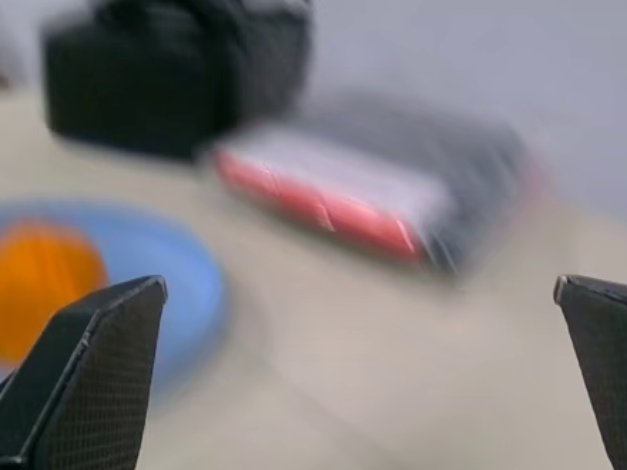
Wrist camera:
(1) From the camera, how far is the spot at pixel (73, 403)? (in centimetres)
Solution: about 6.2 centimetres
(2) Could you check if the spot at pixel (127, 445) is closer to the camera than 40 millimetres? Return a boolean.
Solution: false
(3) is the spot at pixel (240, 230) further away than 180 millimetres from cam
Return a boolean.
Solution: true
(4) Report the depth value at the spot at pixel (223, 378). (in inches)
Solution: about 10.6 inches
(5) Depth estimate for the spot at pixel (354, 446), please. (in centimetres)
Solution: about 24.6 centimetres
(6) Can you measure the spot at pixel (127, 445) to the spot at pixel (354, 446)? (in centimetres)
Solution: about 18.5 centimetres
